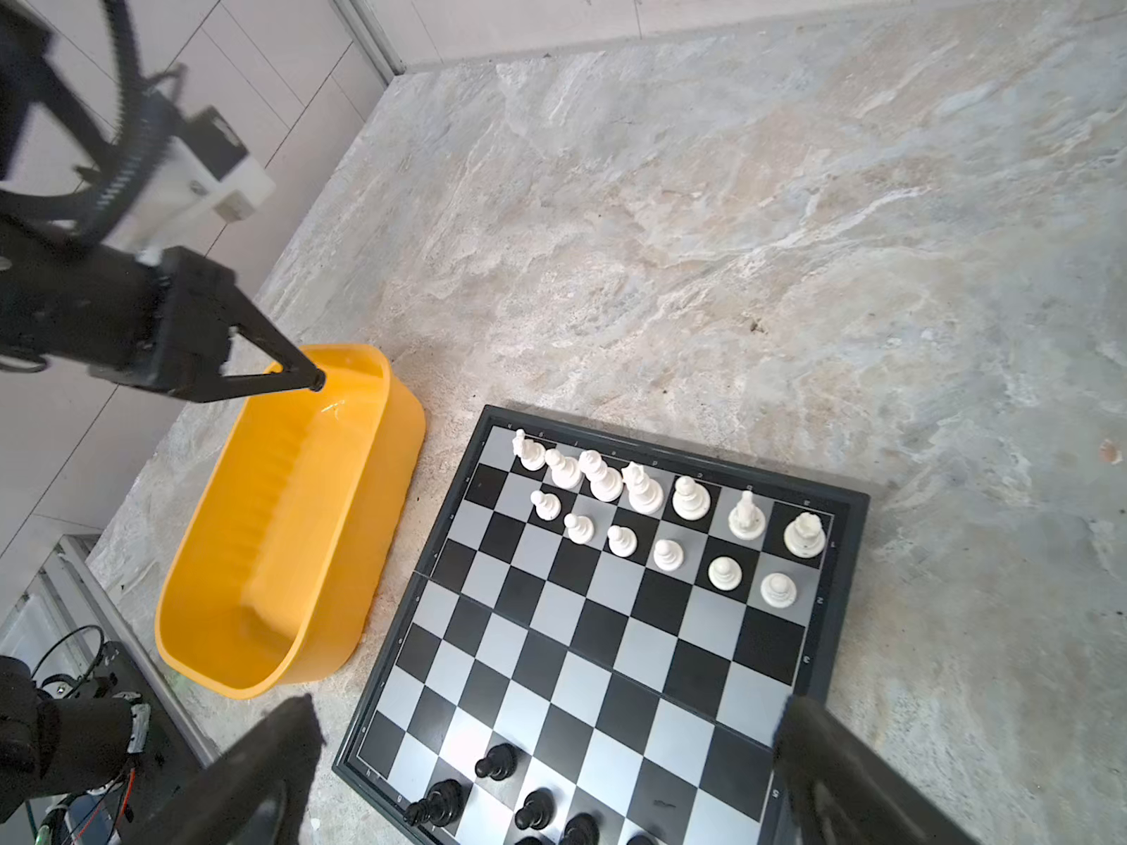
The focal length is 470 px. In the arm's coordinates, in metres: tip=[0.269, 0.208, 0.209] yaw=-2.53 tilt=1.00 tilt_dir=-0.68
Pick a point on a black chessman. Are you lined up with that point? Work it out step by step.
Black chessman: at (439, 805)
Where the gripper would land if lowered straight down: (679, 718)
Error right in the picture ≈ -0.134 m
Error up in the picture ≈ -0.040 m
Picture right, in the arm's axes = (cos(yaw), sin(yaw)) = (cos(-2.53), sin(-2.53)) = (-0.819, -0.574)
Picture up, in the arm's axes = (-sin(yaw), cos(yaw)) = (0.574, -0.819)
Move = error right · picture right + error up · picture up = -0.134 · (-0.819, -0.574) + (-0.040) · (0.574, -0.819) = (0.087, 0.110) m
Goal = tip + move = (0.269, 0.208) + (0.087, 0.110) = (0.356, 0.318) m
Length of the move = √(0.087² + 0.110²) = 0.140 m
Lined up (within 0.02 m)? 0.140 ≥ 0.02, so no
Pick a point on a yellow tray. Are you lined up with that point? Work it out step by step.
Yellow tray: at (275, 573)
Where the gripper would land if lowered straight down: (679, 718)
Error right in the picture ≈ -0.331 m
Error up in the picture ≈ 0.106 m
Picture right, in the arm's axes = (cos(yaw), sin(yaw)) = (cos(-2.53), sin(-2.53)) = (-0.819, -0.574)
Picture up, in the arm's axes = (-sin(yaw), cos(yaw)) = (0.574, -0.819)
Move = error right · picture right + error up · picture up = -0.331 · (-0.819, -0.574) + 0.106 · (0.574, -0.819) = (0.332, 0.103) m
Goal = tip + move = (0.269, 0.208) + (0.332, 0.103) = (0.601, 0.311) m
Length of the move = √(0.332² + 0.103²) = 0.348 m
Lined up (within 0.02 m)? 0.348 ≥ 0.02, so no
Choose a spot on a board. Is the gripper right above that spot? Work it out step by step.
Board: at (571, 653)
Where the gripper would land if lowered straight down: (679, 718)
Error right in the picture ≈ -0.056 m
Error up in the picture ≈ 0.031 m
Picture right, in the arm's axes = (cos(yaw), sin(yaw)) = (cos(-2.53), sin(-2.53)) = (-0.819, -0.574)
Picture up, in the arm's axes = (-sin(yaw), cos(yaw)) = (0.574, -0.819)
Move = error right · picture right + error up · picture up = -0.056 · (-0.819, -0.574) + 0.031 · (0.574, -0.819) = (0.064, 0.007) m
Goal = tip + move = (0.269, 0.208) + (0.064, 0.007) = (0.333, 0.215) m
Length of the move = √(0.064² + 0.007²) = 0.064 m
Lined up (within 0.02 m)? 0.064 ≥ 0.02, so no
